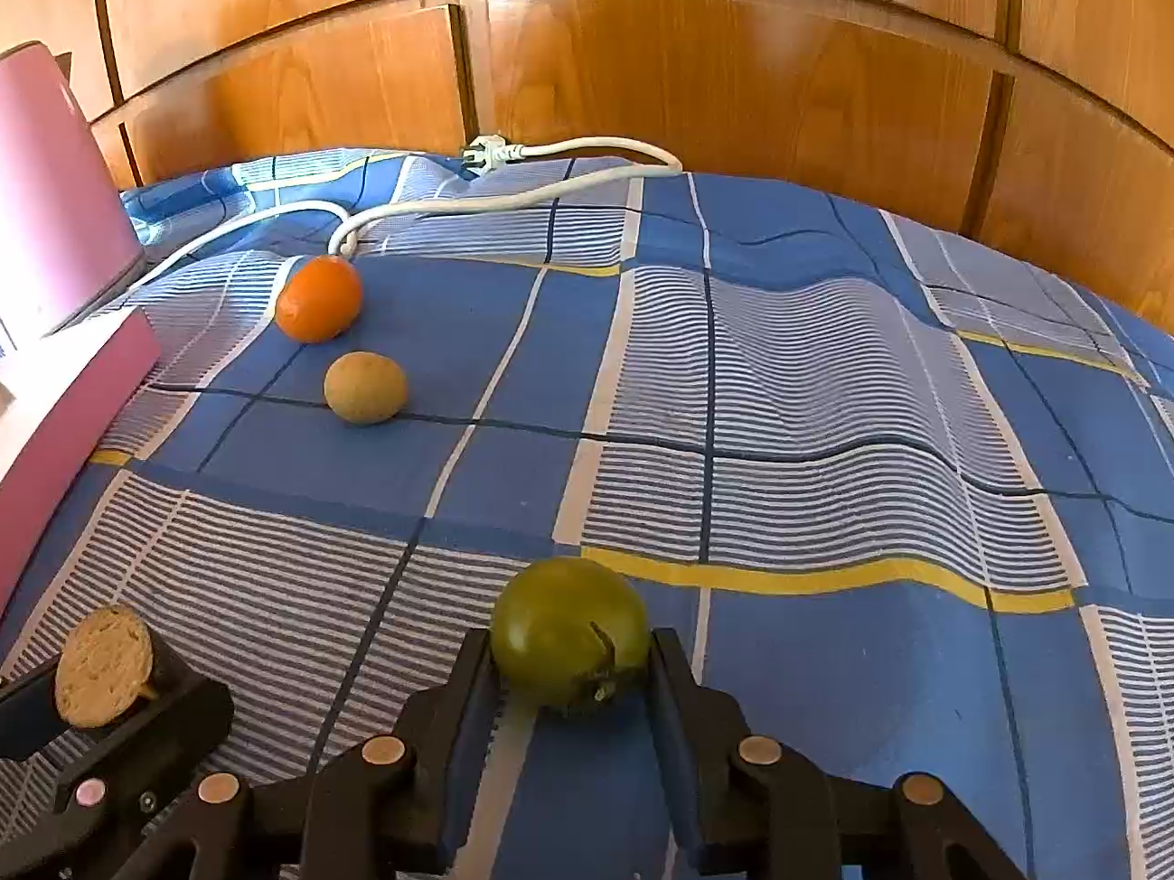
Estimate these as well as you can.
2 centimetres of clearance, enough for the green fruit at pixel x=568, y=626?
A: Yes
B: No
B
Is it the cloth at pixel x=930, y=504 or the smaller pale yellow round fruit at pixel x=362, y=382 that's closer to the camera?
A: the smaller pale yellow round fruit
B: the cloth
B
